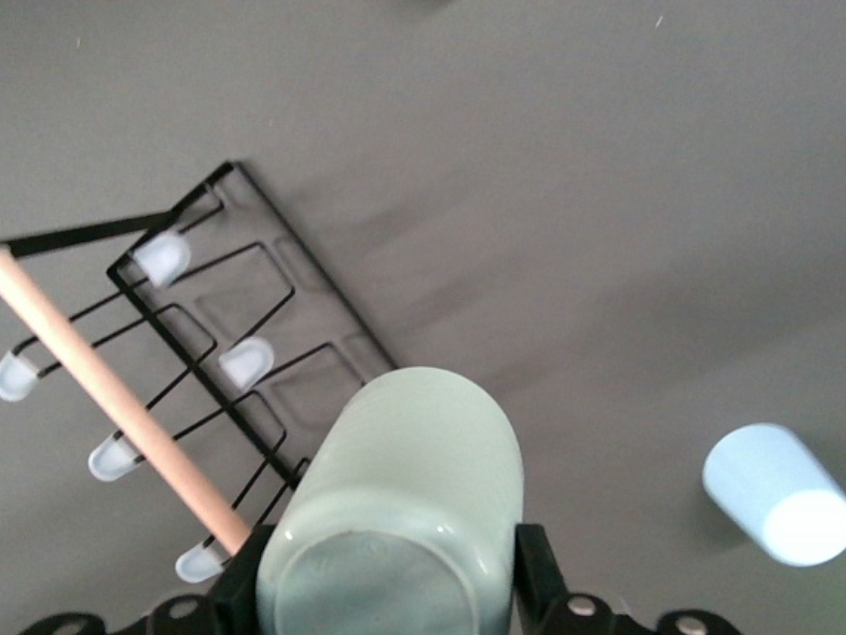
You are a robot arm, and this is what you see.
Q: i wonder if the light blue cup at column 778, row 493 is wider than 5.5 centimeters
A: Yes
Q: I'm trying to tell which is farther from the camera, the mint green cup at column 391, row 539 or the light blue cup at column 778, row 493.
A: light blue cup
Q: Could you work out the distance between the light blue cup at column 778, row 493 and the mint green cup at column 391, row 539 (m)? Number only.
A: 0.354
